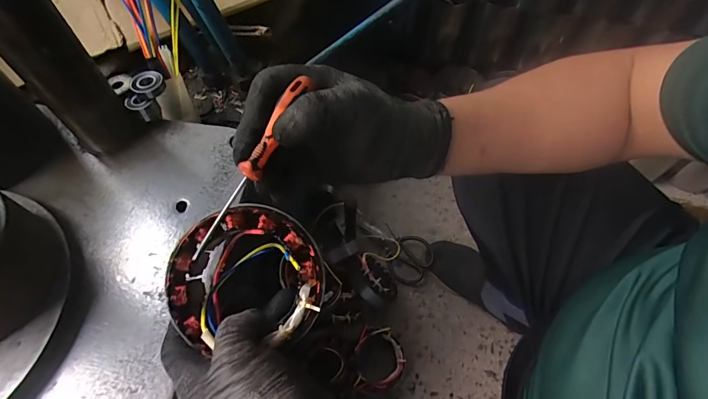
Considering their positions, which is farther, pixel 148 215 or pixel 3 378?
pixel 148 215

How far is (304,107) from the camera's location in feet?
0.834

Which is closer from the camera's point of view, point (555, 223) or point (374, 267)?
point (555, 223)

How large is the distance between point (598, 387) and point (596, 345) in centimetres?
3.3

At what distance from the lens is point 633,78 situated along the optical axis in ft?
1.153

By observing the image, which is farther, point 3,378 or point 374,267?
point 374,267

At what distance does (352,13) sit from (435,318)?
0.893 metres

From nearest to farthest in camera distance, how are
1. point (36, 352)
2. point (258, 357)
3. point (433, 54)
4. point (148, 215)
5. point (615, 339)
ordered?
point (258, 357) < point (615, 339) < point (36, 352) < point (148, 215) < point (433, 54)

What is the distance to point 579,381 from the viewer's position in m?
0.308

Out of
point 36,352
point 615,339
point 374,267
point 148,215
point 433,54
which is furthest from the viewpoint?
point 433,54

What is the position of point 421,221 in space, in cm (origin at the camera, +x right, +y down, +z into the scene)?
(16.9, 5.5, 96.8)

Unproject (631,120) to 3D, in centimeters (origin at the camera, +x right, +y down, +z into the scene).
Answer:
(26.0, -7.4, 36.2)

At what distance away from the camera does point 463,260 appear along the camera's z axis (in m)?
0.823

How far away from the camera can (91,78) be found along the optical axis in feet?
1.372

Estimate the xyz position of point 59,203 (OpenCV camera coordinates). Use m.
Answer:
(-0.327, 0.005, 0.433)

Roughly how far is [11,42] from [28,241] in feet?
0.583

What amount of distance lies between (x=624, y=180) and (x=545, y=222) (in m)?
0.092

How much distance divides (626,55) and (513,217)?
200 millimetres

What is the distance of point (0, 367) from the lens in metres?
0.329

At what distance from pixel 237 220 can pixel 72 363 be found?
217 mm

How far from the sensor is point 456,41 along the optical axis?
1.019 metres

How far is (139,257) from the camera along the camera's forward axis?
0.402 m

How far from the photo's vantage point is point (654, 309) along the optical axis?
0.303 m
